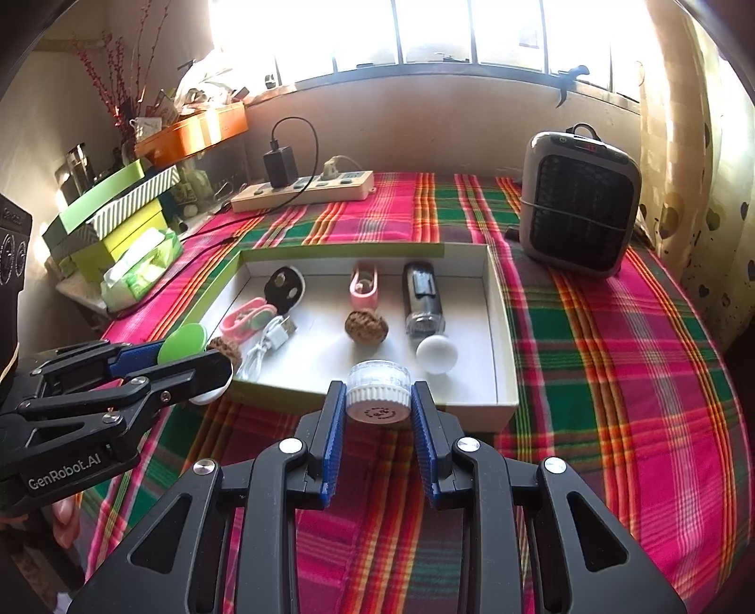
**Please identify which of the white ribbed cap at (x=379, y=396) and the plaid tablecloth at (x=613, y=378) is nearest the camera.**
That's the white ribbed cap.

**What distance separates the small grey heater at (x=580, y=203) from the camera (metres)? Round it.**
The depth is 0.19 m.

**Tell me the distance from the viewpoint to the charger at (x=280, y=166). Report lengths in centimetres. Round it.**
Depth: 41 cm.

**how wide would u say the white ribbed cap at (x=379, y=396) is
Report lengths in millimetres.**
About 25 mm across.

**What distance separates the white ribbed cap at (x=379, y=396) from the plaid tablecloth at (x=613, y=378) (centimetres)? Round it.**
Straight line: 18 cm.

